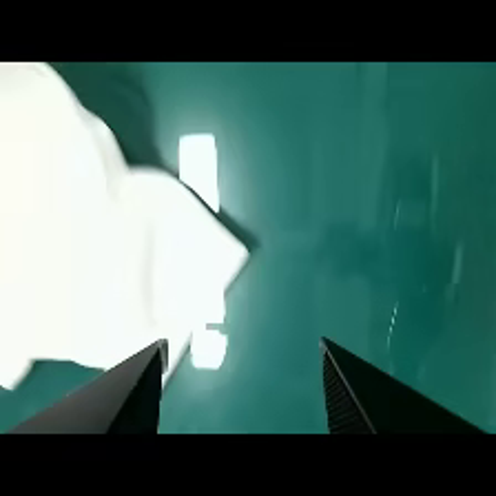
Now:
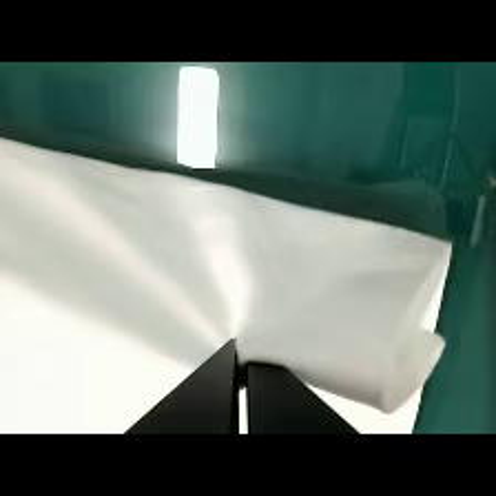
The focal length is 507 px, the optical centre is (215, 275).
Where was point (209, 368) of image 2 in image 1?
on the gripper
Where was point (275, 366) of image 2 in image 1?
on the gripper
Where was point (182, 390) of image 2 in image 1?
on the gripper
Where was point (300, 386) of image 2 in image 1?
on the gripper
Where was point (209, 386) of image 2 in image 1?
on the gripper
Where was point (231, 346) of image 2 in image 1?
on the gripper
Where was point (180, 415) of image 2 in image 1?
on the gripper
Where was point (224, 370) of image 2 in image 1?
on the gripper
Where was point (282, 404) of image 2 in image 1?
on the gripper
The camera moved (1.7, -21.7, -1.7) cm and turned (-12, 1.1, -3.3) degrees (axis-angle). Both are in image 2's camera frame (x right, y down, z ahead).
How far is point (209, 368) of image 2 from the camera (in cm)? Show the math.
In image 1: it moves with the camera, so can't triangulate
Depth by eye ≈ 14.0 cm
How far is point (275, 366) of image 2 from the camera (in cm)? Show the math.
In image 1: it moves with the camera, so can't triangulate
Depth by eye ≈ 14.1 cm
